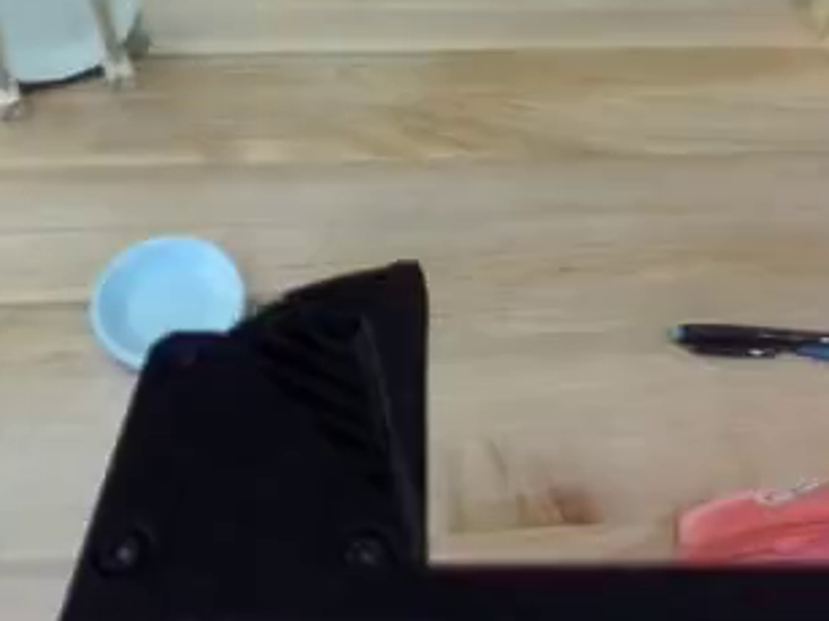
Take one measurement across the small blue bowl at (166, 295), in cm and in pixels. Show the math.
True size ≈ 7.9 cm
Opposite edges: (93, 326), (234, 262)
Size in the image = √((234 − 93)² + (326 − 262)²) = 155 px
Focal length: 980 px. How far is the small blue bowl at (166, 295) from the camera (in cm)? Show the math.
Depth = focal length × true size / size in the image = 980 × 7.9 / 155 = 49.9 cm
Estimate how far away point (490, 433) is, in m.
0.51
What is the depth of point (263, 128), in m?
0.61
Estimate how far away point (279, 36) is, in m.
0.66
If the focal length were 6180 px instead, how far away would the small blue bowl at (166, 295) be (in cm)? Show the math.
Depth = focal length × true size / size in the image = 6180 × 7.9 / 155 = 315.0 cm
